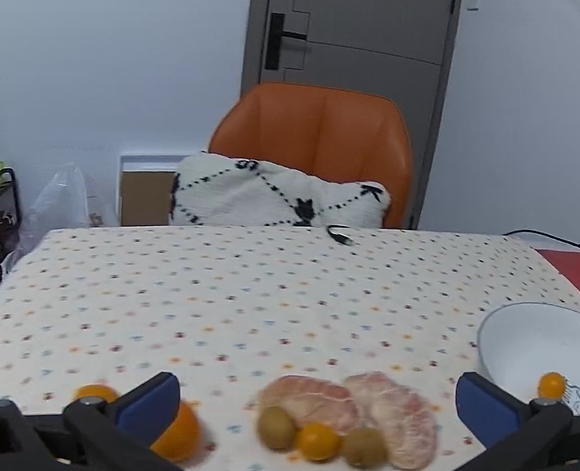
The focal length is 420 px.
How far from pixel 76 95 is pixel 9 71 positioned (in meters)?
0.357

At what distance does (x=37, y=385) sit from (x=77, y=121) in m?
1.555

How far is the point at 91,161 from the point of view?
1.603 metres

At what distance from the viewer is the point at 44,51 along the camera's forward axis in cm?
137.3

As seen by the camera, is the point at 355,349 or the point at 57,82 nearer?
the point at 355,349

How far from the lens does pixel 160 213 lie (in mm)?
1611

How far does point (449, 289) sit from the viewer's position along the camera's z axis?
43.9 cm

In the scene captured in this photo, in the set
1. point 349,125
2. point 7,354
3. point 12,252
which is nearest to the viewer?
point 7,354

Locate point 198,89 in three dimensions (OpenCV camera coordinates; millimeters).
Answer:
(-366, -583, 1572)

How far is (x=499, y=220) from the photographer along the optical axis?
1.342 m

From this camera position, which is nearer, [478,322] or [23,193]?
[478,322]

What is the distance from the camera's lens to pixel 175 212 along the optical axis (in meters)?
0.887

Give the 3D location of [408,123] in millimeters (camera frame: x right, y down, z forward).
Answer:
(509, -498, 1745)

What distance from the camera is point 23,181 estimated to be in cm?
156.6

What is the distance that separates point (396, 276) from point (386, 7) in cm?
147.6

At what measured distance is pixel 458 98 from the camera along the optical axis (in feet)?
5.223

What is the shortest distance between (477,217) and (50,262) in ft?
4.747

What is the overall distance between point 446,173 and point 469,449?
1.613 meters

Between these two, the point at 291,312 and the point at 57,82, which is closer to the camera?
the point at 291,312

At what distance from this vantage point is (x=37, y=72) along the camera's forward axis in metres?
1.401

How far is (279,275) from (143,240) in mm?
177

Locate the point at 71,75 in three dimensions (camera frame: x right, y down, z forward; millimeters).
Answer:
(-884, -664, 1441)

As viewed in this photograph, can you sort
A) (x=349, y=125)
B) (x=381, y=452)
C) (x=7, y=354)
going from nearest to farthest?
(x=381, y=452)
(x=7, y=354)
(x=349, y=125)
